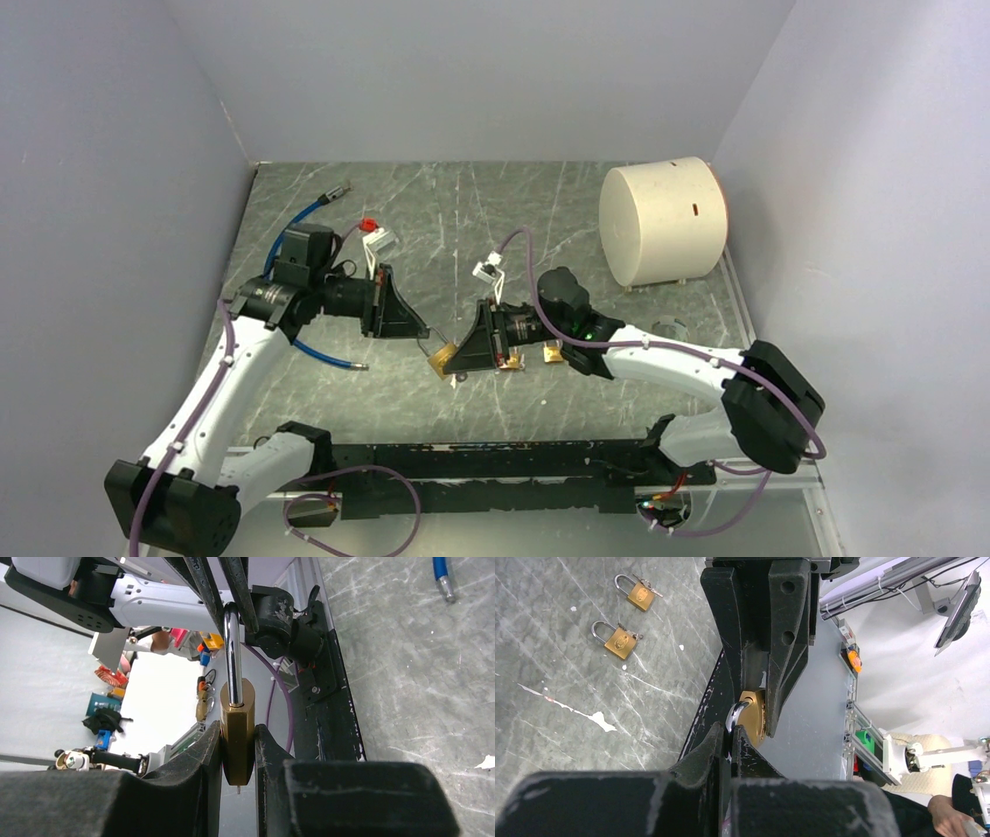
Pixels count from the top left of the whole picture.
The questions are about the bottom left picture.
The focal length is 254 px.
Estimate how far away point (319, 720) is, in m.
0.392
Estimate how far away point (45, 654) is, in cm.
250.4
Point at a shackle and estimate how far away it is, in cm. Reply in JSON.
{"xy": [233, 644], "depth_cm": 10.9}
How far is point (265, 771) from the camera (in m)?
0.077
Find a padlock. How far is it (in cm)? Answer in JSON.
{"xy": [236, 708], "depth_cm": 11.1}
